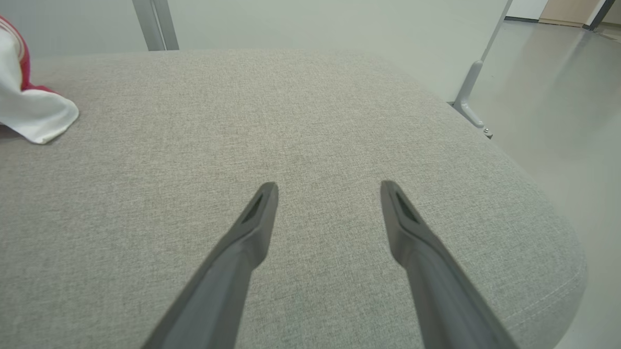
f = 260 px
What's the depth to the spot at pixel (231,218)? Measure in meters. 0.186 meters
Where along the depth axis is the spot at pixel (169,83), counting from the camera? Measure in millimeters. 294 millimeters
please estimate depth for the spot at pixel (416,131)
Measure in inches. 11.2 inches
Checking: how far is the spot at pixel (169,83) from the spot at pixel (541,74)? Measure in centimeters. 284.2 centimeters
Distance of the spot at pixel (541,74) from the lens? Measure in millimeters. 2035 millimeters
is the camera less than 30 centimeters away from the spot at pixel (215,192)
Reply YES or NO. YES
